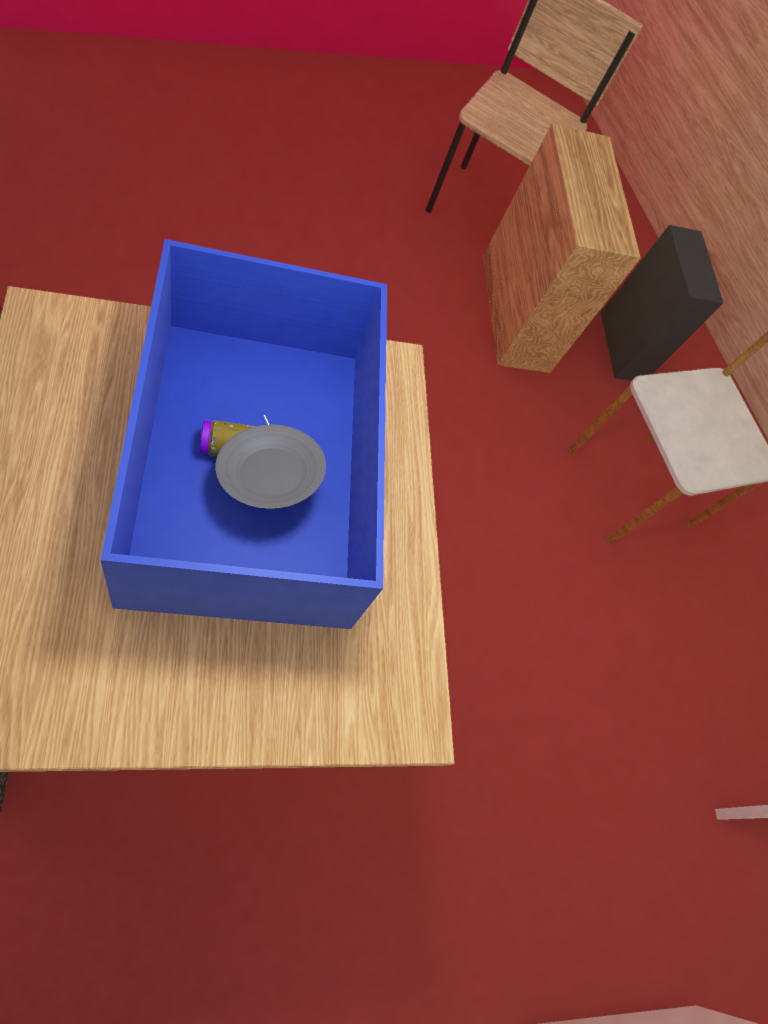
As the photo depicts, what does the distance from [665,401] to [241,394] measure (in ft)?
5.037

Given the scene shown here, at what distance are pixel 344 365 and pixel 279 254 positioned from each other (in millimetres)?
1499

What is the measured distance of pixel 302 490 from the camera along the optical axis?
122.1 centimetres

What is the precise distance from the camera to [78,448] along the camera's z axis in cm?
126.0

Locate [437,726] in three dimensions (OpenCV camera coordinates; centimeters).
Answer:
(9.2, 36.9, 121.7)

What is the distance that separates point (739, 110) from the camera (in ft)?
9.646

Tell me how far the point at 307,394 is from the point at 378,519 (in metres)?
0.436

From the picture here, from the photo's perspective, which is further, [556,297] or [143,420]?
[556,297]

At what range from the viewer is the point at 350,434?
1418mm

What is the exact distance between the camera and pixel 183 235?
268.6 cm

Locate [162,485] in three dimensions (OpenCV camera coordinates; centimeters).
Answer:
(-39.7, -4.7, 126.8)

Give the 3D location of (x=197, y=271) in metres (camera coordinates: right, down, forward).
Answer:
(-0.338, -0.436, 1.282)

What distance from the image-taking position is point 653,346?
2776 millimetres

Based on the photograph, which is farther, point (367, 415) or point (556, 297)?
point (556, 297)

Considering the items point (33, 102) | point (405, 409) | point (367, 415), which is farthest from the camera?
point (33, 102)

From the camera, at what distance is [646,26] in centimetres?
332.3

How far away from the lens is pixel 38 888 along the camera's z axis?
1718 mm

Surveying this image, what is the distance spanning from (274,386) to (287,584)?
52.3 cm

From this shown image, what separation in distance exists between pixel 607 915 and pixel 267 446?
171.8 cm

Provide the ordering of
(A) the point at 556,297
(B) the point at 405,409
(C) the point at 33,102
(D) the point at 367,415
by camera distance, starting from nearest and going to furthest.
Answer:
(D) the point at 367,415 → (B) the point at 405,409 → (A) the point at 556,297 → (C) the point at 33,102

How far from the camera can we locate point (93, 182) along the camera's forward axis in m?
2.681

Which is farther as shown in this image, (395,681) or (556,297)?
(556,297)

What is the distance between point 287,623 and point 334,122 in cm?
276.4
